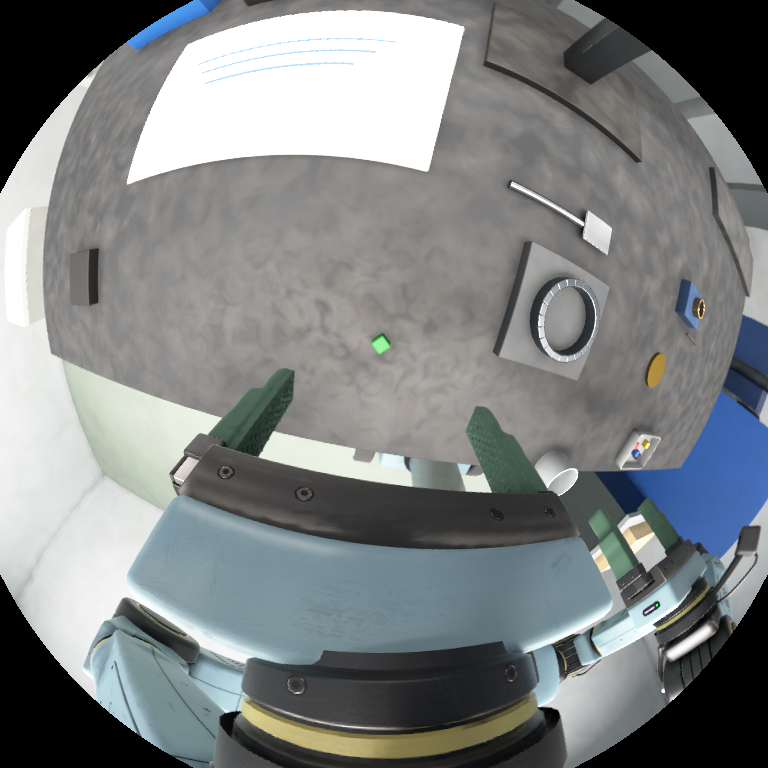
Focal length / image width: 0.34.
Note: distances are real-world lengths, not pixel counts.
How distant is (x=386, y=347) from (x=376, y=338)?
0.048ft

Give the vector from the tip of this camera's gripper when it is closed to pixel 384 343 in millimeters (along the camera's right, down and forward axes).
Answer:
(0, -54, 118)

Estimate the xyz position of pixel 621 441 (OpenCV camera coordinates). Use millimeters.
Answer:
(494, 119, 366)

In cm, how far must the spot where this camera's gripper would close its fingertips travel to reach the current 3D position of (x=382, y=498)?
9.5

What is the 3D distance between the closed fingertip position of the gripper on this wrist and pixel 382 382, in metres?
0.156

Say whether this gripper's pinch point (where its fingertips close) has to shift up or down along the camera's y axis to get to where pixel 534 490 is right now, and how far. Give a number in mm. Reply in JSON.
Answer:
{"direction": "down", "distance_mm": 32}

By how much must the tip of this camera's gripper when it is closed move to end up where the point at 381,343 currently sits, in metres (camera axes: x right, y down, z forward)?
(-0.003, -0.054, 0.118)

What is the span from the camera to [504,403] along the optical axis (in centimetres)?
32.1

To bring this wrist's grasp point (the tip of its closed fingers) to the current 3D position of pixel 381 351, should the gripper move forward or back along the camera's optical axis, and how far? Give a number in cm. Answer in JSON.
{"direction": "forward", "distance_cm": 12.2}

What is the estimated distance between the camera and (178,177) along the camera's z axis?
0.181 m

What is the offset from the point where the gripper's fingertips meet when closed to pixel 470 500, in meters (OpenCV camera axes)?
(0.023, 0.021, -0.089)

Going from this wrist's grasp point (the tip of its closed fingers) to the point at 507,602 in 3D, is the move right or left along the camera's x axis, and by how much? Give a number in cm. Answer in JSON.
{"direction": "right", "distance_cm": 2.4}

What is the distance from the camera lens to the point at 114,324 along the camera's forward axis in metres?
0.259

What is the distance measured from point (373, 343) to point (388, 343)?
0.016 meters

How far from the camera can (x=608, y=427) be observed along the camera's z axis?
34.8cm

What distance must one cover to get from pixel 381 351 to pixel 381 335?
1.7cm

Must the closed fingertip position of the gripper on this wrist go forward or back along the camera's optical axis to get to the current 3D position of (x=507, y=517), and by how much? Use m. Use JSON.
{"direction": "back", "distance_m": 0.094}

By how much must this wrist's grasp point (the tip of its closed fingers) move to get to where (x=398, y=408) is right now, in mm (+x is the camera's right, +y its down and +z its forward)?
(17, 19, 170)

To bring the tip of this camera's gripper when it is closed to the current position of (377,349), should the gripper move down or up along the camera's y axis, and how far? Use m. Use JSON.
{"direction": "up", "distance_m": 0.048}

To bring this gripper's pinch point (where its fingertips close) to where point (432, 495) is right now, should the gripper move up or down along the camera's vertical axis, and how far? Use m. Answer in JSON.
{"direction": "down", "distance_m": 0.018}
